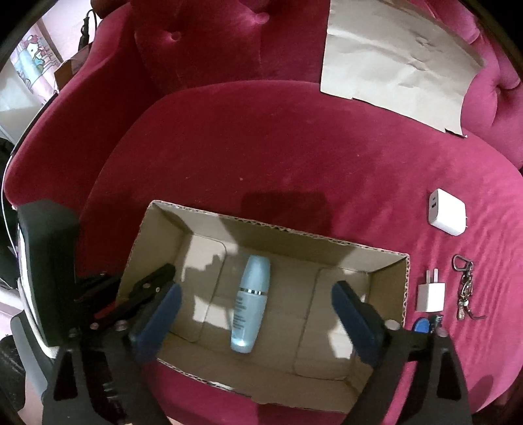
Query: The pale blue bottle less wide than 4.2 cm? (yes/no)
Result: Yes
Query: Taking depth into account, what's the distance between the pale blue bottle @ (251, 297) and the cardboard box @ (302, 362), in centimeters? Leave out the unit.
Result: 8.1
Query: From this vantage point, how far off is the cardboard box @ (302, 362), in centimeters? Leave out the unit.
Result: 15.2
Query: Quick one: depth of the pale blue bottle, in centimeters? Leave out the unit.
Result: 16.2
